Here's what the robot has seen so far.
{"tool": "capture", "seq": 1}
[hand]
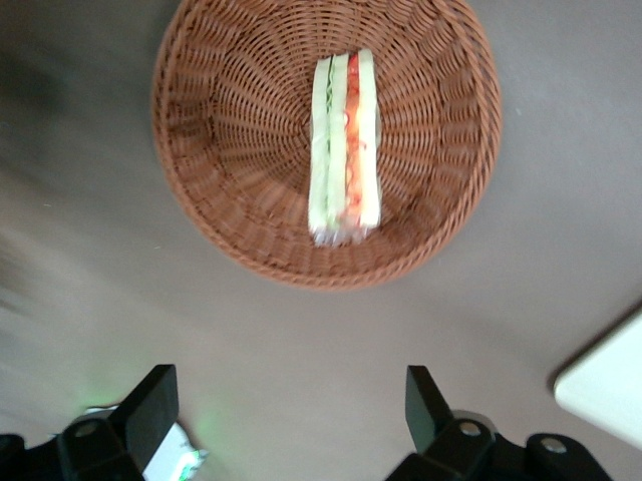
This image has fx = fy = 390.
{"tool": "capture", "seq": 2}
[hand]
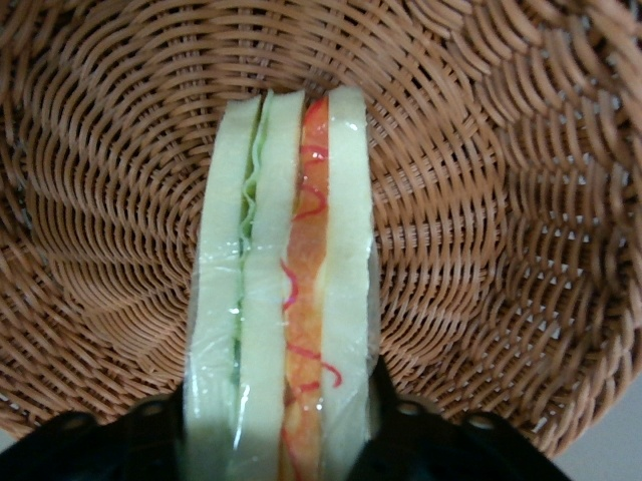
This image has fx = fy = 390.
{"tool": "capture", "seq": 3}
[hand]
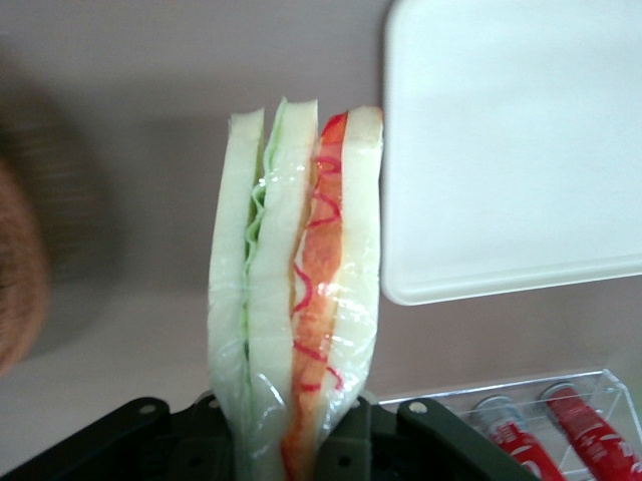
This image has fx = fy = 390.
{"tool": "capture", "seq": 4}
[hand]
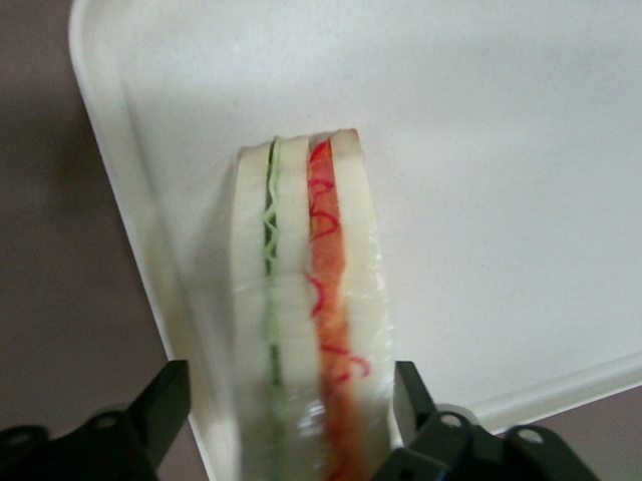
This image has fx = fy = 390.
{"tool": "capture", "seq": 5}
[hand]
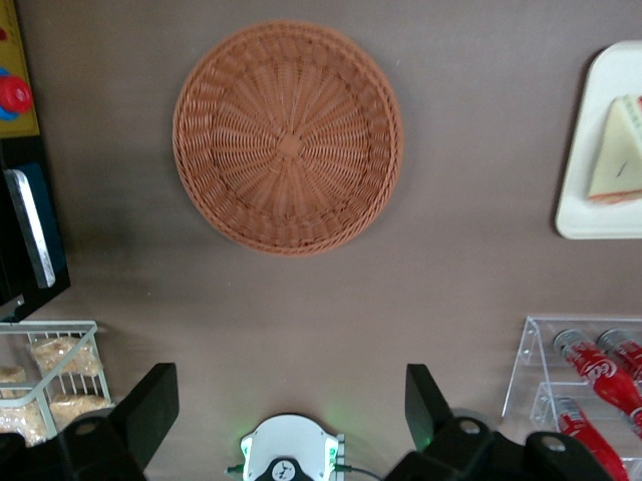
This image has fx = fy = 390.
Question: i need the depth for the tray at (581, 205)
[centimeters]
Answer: approx. 57.3 centimetres

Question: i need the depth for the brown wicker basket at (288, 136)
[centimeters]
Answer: approx. 53.2 centimetres

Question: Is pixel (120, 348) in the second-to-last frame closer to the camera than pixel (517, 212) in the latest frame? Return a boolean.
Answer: true

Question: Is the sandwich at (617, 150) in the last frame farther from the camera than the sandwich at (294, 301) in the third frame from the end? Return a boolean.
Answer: true

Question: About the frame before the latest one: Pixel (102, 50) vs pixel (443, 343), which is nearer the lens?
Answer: pixel (102, 50)

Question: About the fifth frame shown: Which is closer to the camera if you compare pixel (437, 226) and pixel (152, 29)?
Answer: pixel (152, 29)

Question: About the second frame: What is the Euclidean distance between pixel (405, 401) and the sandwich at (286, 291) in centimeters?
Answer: approx. 5.4 centimetres

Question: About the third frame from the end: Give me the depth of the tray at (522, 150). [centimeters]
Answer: approx. 33.0 centimetres

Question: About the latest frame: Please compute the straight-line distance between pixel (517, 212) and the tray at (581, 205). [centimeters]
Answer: approx. 9.2 centimetres

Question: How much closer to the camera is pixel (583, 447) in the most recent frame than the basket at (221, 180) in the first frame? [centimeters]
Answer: 30.0 centimetres

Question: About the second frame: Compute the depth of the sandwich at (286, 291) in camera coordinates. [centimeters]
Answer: approx. 10.4 centimetres

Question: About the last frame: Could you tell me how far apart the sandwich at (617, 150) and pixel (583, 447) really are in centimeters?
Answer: approx. 58.9 centimetres

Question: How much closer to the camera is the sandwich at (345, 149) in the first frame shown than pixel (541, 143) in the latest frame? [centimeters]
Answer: 25.5 centimetres

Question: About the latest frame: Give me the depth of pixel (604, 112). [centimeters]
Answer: approx. 52.6 centimetres

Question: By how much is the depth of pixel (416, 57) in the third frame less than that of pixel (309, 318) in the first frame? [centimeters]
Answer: 20.3 centimetres

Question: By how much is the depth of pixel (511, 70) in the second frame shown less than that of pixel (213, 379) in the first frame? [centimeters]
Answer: 43.1 centimetres

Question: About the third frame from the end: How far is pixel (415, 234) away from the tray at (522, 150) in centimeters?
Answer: approx. 11.4 centimetres

